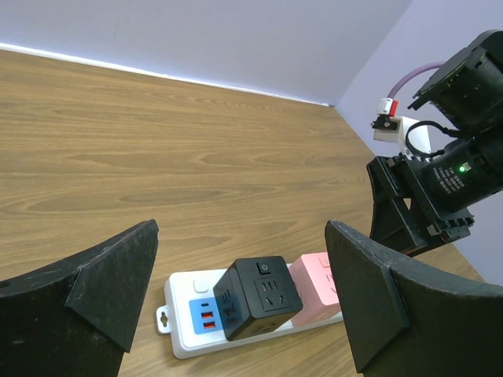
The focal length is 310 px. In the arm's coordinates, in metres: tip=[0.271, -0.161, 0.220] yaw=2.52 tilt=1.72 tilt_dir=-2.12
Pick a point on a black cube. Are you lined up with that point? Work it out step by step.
Black cube: pixel (259, 296)
Where the gripper would land if it went straight down: (147, 369)
Offset right in the picture ≈ 0.071 m
Offset up in the picture ≈ 0.045 m
Picture right, in the arm's axes = (cos(yaw), sin(yaw)) = (cos(2.52), sin(2.52)) = (-0.813, 0.582)
Picture up, in the arm's axes = (-sin(yaw), cos(yaw)) = (-0.582, -0.813)
Move = offset right × picture right + offset up × picture up = 0.071 × (-0.813, 0.582) + 0.045 × (-0.582, -0.813) = (-0.084, 0.005) m
Goal = tip + move = (0.271, -0.161) + (-0.084, 0.005) = (0.187, -0.156) m
Length of the move = √((-0.084)² + 0.005²) = 0.084 m
Lined up (within 0.02 m)? 0.084 ≥ 0.02, so no
